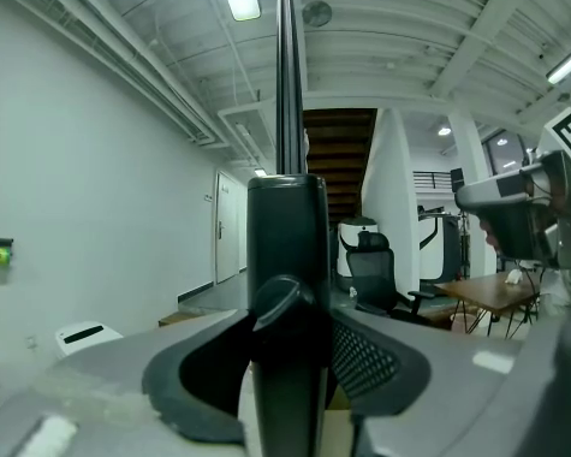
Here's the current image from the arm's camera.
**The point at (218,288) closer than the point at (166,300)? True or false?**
False

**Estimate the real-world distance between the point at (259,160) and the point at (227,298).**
2.43 metres

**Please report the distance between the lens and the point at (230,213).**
3.49 metres

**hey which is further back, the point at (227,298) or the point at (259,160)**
The point at (259,160)

